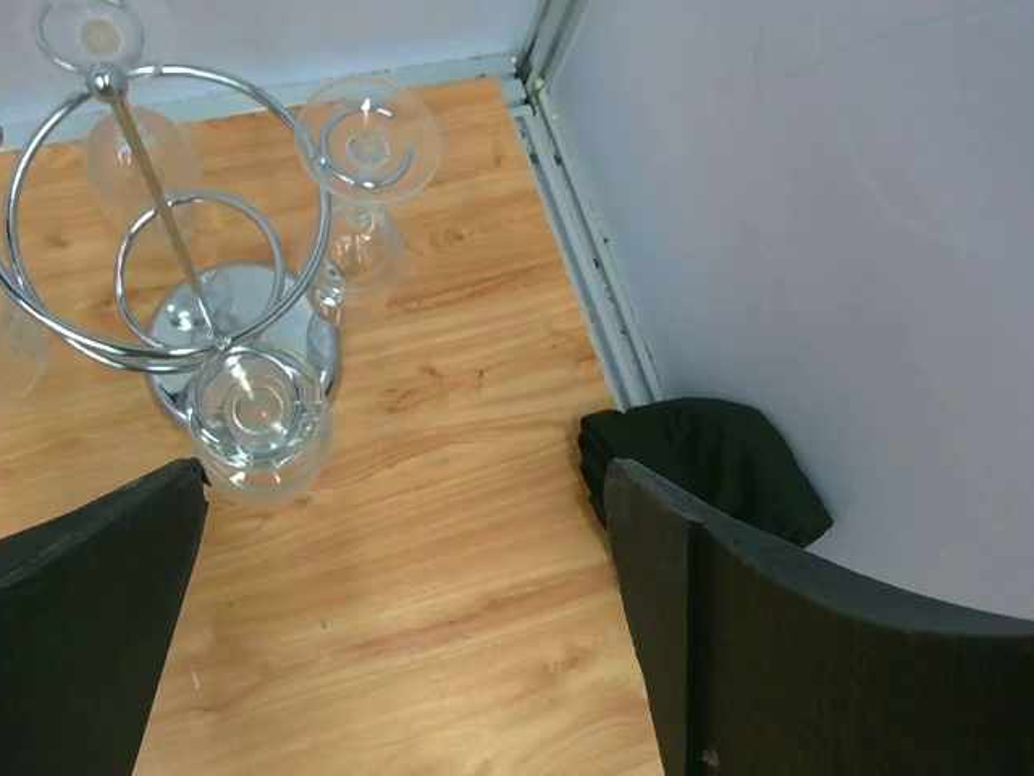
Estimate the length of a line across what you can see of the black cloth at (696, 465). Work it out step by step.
Real span ≈ 15.3 cm
Edges: (582, 453), (807, 477)
Apparent span = sqrt((807 - 582)^2 + (477 - 453)^2) = 226 px
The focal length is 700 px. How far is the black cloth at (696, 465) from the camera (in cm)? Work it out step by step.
Distance from the camera = focal length * real span / apparent span = 700 * 15.3 / 226 = 47.4 cm
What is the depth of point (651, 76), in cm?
53.5
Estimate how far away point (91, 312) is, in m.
0.53
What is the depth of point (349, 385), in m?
0.54
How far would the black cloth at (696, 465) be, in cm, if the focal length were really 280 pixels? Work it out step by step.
Distance from the camera = focal length * real span / apparent span = 280 * 15.3 / 226 = 19.0 cm
